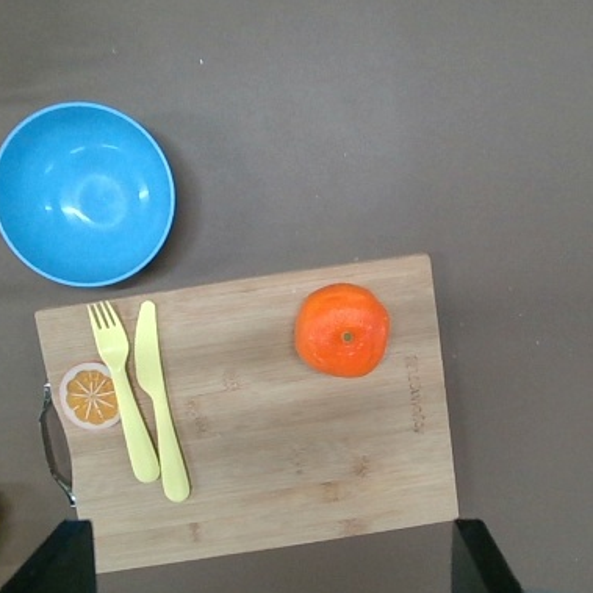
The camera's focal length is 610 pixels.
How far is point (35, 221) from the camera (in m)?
0.467
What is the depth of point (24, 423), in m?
0.521
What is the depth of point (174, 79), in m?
0.489
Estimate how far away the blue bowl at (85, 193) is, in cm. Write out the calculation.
Actual size ≈ 13.5 cm
Opposite edges: (82, 102), (82, 287)
Apparent size = 287 - 102 = 185 px
Depth = focal length × actual size / apparent size = 610 × 13.5 / 185 = 44.5 cm
